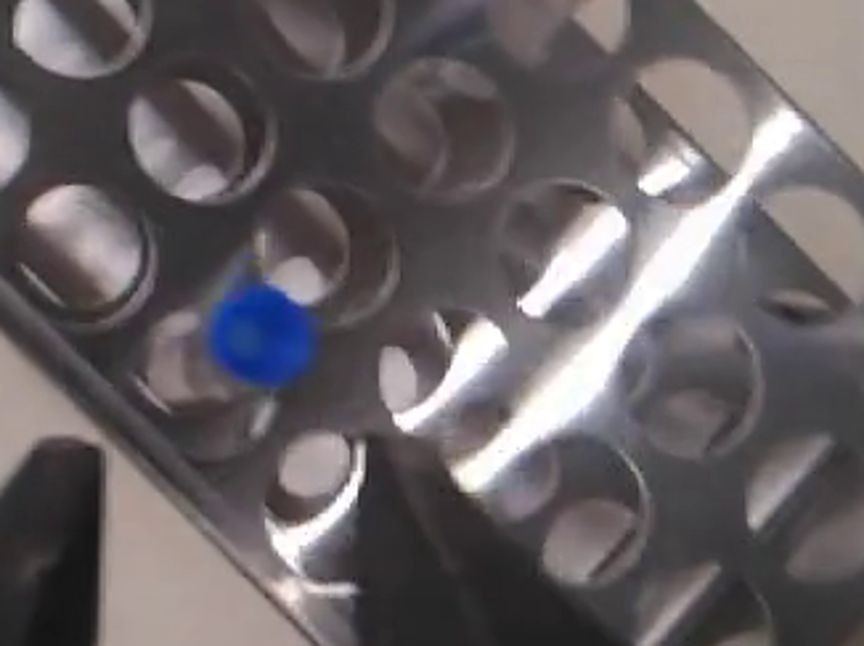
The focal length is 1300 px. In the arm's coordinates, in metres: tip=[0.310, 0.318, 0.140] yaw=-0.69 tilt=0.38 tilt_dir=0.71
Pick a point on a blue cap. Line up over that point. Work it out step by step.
Blue cap: pixel (263, 334)
Where the gripper would land: (194, 410)
Offset right in the image ≈ 0.006 m
Offset up in the image ≈ 0.015 m
Image right, in the arm's axes = (cos(yaw), sin(yaw)) = (cos(-0.69), sin(-0.69)) = (0.771, -0.637)
Image up, in the arm's axes = (-sin(yaw), cos(yaw)) = (0.637, 0.771)
Move = offset right · image right + offset up · image up = 0.006 · (0.771, -0.637) + 0.015 · (0.637, 0.771) = (0.014, 0.008) m
Goal = tip + move = (0.310, 0.318) + (0.014, 0.008) = (0.324, 0.326) m
Length of the move = √(0.014² + 0.008²) = 0.016 m
Lined up before the move (within 0.02 m)? 0.016 < 0.02, so yes
